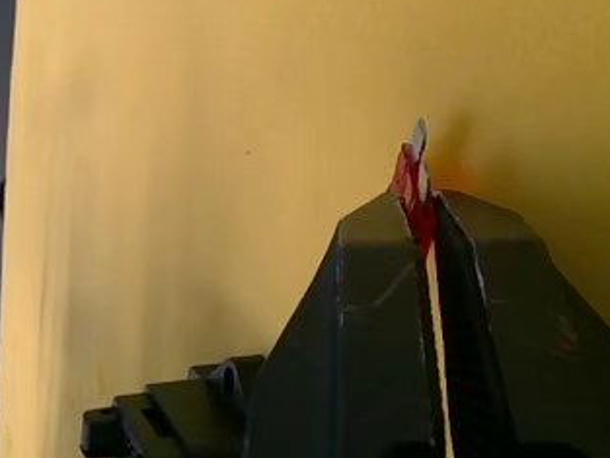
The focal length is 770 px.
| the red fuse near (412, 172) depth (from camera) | 11 centimetres |
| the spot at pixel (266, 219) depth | 17 centimetres |
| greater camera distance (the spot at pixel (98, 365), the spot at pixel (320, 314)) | the spot at pixel (98, 365) |
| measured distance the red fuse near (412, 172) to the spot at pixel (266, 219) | 7 centimetres |
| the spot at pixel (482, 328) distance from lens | 7 centimetres |
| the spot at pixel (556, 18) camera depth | 9 centimetres |
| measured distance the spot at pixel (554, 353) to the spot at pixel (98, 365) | 26 centimetres |
